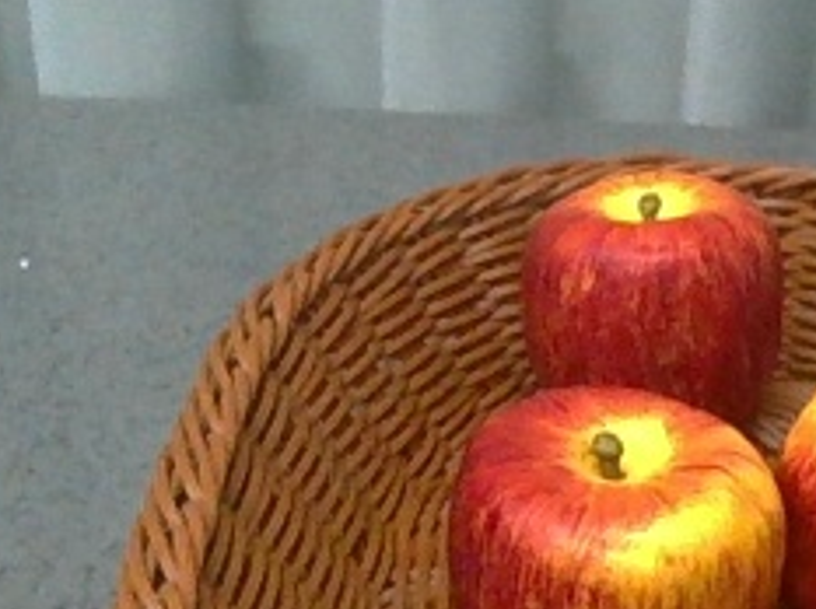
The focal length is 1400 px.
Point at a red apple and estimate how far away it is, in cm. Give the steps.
Pixel: (614, 516)
Endpoints: (453, 574), (779, 574)
Apparent size = 779 − 453 = 326 px
Actual size ≈ 6.4 cm
Depth = focal length × actual size ÷ apparent size = 1400 × 6.4 ÷ 326 = 27.5 cm
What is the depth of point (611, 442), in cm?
28.1
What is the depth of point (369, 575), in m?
0.334
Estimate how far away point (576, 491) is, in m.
0.268
